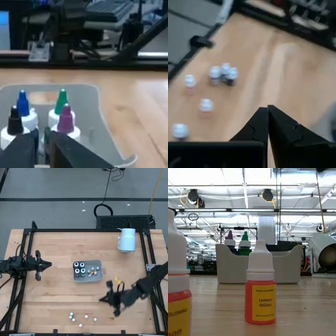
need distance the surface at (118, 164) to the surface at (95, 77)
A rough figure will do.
It's about 17 inches.
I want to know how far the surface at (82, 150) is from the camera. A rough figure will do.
Somewhere near 4 inches.
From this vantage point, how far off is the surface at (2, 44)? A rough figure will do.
Its depth is about 48 inches.
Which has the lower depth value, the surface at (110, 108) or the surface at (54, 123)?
the surface at (54, 123)
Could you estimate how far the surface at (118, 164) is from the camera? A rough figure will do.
Depth: 13 inches.
